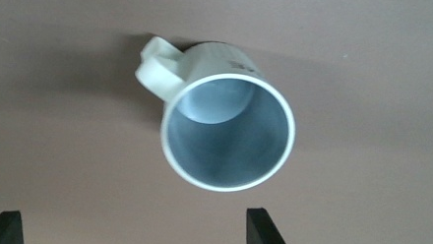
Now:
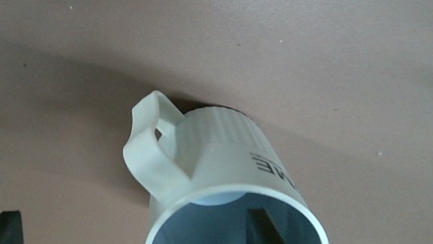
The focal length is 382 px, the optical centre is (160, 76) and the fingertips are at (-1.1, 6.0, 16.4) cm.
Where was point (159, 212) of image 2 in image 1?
[167, 105]
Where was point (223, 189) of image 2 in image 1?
[206, 79]
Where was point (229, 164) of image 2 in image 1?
[211, 68]
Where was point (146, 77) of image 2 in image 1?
[151, 31]
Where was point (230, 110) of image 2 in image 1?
[217, 43]
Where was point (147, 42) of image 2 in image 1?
[147, 5]
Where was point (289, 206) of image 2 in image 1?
[254, 84]
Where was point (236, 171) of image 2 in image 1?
[216, 70]
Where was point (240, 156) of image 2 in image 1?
[220, 63]
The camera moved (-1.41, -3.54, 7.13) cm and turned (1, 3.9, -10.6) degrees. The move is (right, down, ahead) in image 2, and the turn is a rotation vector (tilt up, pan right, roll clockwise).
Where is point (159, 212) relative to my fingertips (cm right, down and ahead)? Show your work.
Same point in image 1: (167, 105)
Lens distortion: small
Corrected for the turn = (167, 105) rotated by (-1, -3.9, 10.6) degrees = (135, 110)
Shift in y = 110 − 212 = -102 px
Pixels from centre = 110 − 76 = 34 px
Depth = (focal length × move down − pixels from centre × move ahead) / shift = (382 × (-3.54) − 34 × 7.13) / (-102) = (-1352.28 − 242.42) / (-102) = -1594.7 / (-102) = 15.6 cm
Right of the camera = (x − centre x) × depth / focal length = (159 − 160) × 15.6 / 382 = 0.0 cm
Down from the camera = (y − centre y) × depth / focal length = (212 − 76) × 15.6 / 382 = 5.6 cm
Offset = (right, down, depth) − fingertips = (0.0, 5.6, 15.6) − (-1.1, 6.0, 16.4) = (1.1, -0.4, -0.8) cm
Between the fingers? yes
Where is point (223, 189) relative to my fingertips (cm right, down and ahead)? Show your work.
Same point in image 1: (206, 79)
Lens distortion: small
Corrected for the turn = (206, 79) rotated by (-1, -3.9, 10.6) degrees = (178, 92)
Shift in y = 92 − 189 = -97 px
Pixels from centre = 92 − 76 = 16 px
Depth = (focal length × move down − pixels from centre × move ahead) / shift = (382 × (-3.54) − 16 × 7.13) / (-97) = (-1352.28 − 114.08) / (-97) = -1466.36 / (-97) = 15.1 cm
Right of the camera = (x − centre x) × depth / focal length = (223 − 160) × 15.1 / 382 = 2.5 cm
Down from the camera = (y − centre y) × depth / focal length = (189 − 76) × 15.1 / 382 = 4.5 cm
Offset = (right, down, depth) − fingertips = (2.5, 4.5, 15.1) − (-1.1, 6.0, 16.4) = (3.6, -1.5, -1.3) cm
Between the fingers? maybe
